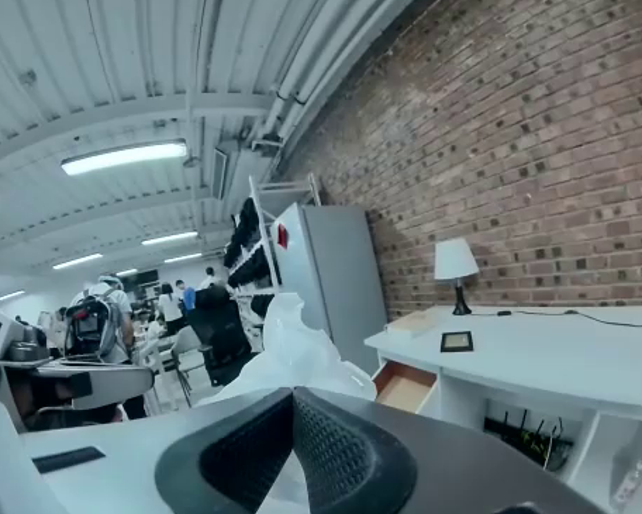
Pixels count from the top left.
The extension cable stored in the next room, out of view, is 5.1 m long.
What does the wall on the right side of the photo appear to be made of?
The wall appears to be made of bricks.
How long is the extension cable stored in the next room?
The extension cable is 5.1 m long.
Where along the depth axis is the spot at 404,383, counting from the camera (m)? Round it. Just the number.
0.9
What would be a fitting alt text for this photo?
A wide-angle view from a gripper in a busy workshop-like room, with a lamp on a white desk and people in the background.
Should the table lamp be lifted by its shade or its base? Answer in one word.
Base
